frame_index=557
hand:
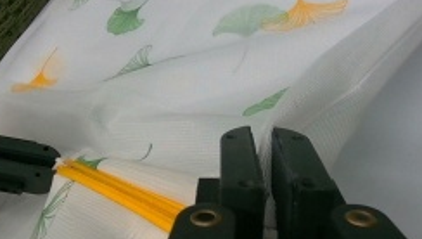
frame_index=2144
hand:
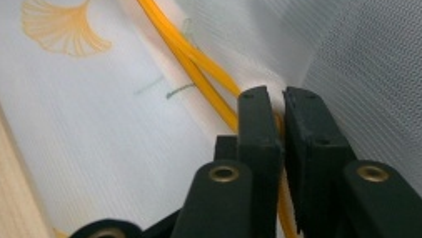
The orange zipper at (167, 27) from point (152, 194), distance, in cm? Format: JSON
{"estimate_cm": 7.5}
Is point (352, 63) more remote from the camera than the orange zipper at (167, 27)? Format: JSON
{"estimate": false}
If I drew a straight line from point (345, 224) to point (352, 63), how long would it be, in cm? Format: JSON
{"estimate_cm": 4.8}
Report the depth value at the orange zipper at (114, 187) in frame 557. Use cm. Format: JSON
{"estimate_cm": 20.3}
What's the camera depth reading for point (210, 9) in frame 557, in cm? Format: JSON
{"estimate_cm": 29.5}
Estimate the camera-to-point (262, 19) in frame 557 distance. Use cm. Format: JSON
{"estimate_cm": 26.2}
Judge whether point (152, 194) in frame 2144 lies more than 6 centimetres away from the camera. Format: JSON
{"estimate": true}
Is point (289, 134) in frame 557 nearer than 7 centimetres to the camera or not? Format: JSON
{"estimate": false}
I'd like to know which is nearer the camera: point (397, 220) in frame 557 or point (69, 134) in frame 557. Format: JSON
{"estimate": "point (397, 220) in frame 557"}
